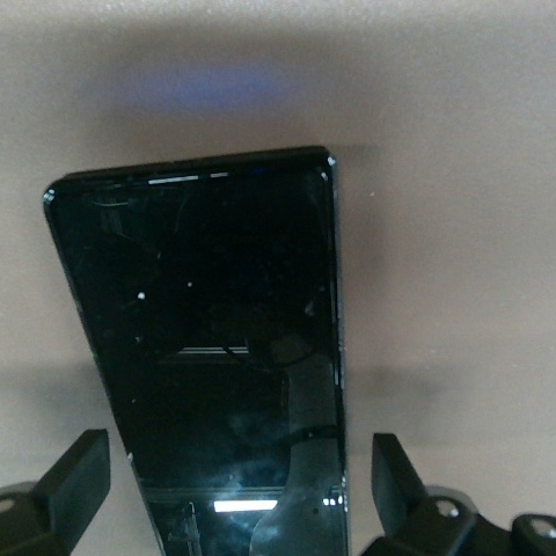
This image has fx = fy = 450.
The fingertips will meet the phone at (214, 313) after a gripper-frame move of 6 mm left, 55 mm up and 37 mm back.
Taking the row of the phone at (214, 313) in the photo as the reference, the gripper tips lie below it.
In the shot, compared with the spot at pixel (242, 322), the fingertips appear lower.
